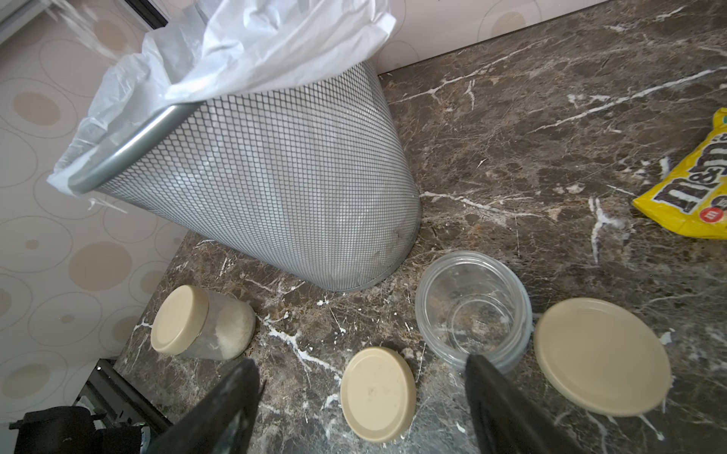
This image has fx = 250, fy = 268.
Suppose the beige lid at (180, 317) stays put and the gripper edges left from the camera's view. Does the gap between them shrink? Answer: yes
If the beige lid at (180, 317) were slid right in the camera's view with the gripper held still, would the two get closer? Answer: yes
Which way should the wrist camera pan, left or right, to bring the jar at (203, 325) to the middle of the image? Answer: left
